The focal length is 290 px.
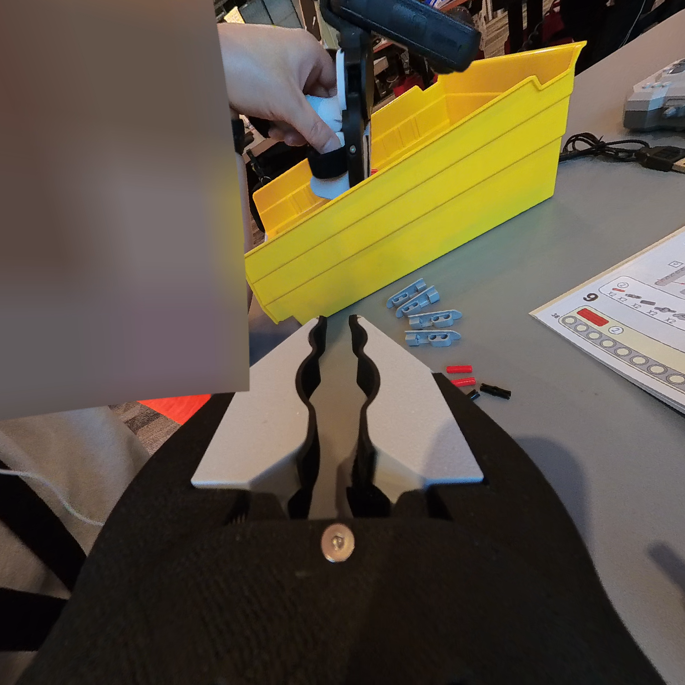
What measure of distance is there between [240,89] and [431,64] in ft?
0.487

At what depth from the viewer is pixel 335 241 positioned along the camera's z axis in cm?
24.3

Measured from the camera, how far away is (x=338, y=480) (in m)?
0.182

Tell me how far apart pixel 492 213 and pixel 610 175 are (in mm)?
98

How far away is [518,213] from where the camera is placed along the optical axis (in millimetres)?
265

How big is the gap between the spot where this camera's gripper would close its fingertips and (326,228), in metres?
0.113

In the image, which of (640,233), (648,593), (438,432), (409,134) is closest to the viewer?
(438,432)

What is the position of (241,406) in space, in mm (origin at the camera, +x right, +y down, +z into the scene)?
(-29, 18, 83)

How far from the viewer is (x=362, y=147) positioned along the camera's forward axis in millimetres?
250

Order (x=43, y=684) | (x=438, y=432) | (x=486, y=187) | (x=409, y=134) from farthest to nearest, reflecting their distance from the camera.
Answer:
(x=409, y=134) → (x=486, y=187) → (x=438, y=432) → (x=43, y=684)

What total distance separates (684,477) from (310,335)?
161 mm

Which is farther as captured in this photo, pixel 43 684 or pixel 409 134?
pixel 409 134

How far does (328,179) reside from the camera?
0.291 metres

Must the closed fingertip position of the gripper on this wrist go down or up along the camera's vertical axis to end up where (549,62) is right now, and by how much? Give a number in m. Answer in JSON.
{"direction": "up", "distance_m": 0.191}

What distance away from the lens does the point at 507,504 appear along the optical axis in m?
0.059

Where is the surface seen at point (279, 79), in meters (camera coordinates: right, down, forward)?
(-0.049, -0.203, 0.221)

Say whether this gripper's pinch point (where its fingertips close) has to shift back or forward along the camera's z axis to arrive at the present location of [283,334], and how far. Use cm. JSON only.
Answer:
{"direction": "forward", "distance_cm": 17.0}

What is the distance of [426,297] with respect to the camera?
0.244m

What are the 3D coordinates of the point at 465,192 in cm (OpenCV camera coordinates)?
(10.2, -12.5, 23.9)

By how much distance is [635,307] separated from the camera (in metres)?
0.165

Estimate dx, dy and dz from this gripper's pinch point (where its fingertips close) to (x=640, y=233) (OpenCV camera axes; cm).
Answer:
(20.4, -6.1, 4.2)

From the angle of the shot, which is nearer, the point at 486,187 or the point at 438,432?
the point at 438,432

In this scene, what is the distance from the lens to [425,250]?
27.0cm

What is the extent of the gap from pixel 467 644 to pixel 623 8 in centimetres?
264.8

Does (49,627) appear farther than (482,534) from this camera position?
Yes

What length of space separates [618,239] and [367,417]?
9.49 inches

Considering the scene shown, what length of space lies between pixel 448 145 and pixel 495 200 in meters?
0.072
